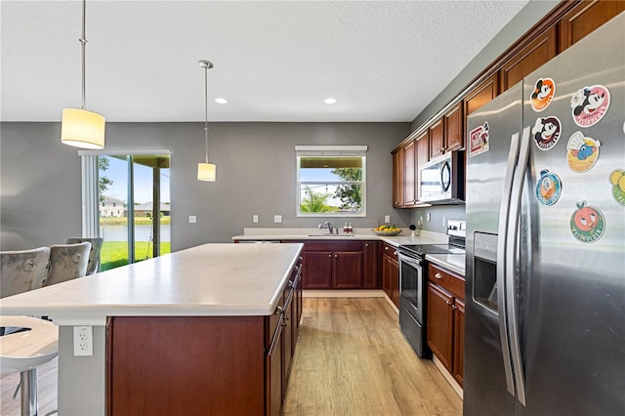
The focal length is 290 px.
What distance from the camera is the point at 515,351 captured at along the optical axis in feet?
3.53

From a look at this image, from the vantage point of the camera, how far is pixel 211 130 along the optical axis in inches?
190

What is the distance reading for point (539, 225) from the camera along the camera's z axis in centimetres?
100

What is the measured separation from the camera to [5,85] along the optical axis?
11.1 ft

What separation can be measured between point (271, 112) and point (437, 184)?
2605 millimetres

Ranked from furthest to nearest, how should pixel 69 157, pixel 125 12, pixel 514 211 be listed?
1. pixel 69 157
2. pixel 125 12
3. pixel 514 211

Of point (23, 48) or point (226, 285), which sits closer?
point (226, 285)

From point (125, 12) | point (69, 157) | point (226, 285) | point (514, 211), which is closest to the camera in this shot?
point (514, 211)

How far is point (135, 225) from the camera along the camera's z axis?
16.5ft

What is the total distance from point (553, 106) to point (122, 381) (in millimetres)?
1797

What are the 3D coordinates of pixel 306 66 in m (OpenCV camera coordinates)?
(-0.06, -1.42, 2.92)

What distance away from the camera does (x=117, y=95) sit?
12.1 feet

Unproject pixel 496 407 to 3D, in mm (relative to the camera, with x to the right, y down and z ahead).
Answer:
(795, 863, 1254)

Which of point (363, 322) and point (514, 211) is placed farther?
point (363, 322)

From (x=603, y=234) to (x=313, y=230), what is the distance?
410 cm

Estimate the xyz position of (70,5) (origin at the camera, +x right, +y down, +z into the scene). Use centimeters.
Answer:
(-172, -144, 207)

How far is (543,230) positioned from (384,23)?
1.99 meters

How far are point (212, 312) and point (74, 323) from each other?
0.54 m

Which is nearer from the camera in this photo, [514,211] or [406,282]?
[514,211]

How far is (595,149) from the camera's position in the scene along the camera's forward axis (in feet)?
2.70

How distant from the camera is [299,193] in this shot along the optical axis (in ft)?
15.9

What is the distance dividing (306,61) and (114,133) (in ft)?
12.4

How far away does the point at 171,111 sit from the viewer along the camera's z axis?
432 centimetres
